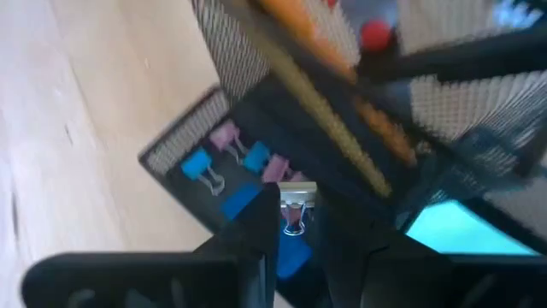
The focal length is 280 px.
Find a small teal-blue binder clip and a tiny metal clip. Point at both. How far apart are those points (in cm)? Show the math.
Small teal-blue binder clip: pixel (257, 157), depth ≈ 15.5 cm
Tiny metal clip: pixel (197, 165), depth ≈ 15.3 cm
Difference in the image plane ≈ 3.4 cm
Depth difference = 15.5 - 15.3 = 0.2 cm
Total distance = sqrt(difference in the image plane^2 + depth difference^2) = sqrt(3.4^2 + 0.2^2) = 3.4 cm
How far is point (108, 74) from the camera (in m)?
0.183
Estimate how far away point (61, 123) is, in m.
0.170
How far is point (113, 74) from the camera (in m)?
0.183
